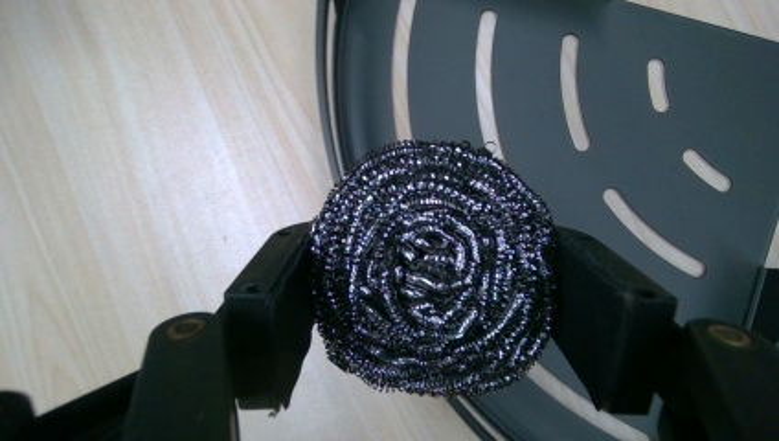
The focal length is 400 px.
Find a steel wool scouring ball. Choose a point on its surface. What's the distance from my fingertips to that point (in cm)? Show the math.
Where the fingertips would meet: at (420, 243), depth ≈ 11.2 cm
Steel wool scouring ball: at (434, 241), depth ≈ 7.1 cm
Forward = object depth - fingertip depth = 7.1 - 11.2 = -4.1 cm
Right of the fingertips ≈ -0.1 cm
Down from the fingertips ≈ -0.3 cm
Straight-line distance = √(forward² + right² + down²) = √((-4.1)² + (-0.1)² + (-0.3)²) = 4.1 cm
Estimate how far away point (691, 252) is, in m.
0.182
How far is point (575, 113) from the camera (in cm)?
18.9
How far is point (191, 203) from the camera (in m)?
0.198
